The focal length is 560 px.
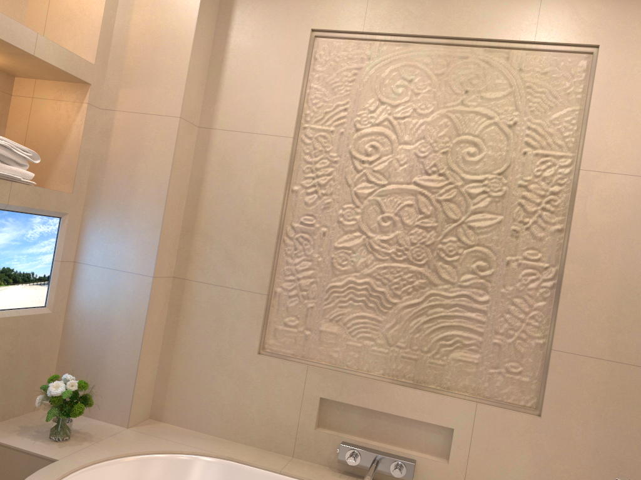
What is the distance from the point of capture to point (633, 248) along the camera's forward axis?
189 cm

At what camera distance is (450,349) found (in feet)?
6.72

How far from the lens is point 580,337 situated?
192 cm

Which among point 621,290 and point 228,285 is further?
point 228,285

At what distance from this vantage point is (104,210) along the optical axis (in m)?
2.26

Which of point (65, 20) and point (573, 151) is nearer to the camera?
point (573, 151)

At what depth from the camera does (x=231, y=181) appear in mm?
2283

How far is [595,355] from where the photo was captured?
6.24 ft

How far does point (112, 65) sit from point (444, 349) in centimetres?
175

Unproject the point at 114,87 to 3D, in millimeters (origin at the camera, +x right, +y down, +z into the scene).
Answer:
(-846, -628, 2278)

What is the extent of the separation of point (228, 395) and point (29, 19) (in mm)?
1760

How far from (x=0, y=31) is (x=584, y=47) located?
1979 mm

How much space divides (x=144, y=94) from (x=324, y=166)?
0.79m

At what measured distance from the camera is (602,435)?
188 cm

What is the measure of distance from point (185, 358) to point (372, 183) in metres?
1.05

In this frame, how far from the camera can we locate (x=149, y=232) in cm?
220

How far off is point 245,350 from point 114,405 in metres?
0.55

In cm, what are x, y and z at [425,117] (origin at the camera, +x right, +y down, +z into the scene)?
(40, -47, 212)

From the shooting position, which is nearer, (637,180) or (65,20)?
(637,180)

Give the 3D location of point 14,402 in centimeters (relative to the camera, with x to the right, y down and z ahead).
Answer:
(-115, 61, 208)

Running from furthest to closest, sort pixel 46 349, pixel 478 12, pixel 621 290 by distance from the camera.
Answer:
pixel 46 349
pixel 478 12
pixel 621 290

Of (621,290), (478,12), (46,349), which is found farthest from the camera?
(46,349)

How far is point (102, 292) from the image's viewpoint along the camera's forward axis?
2.24 meters
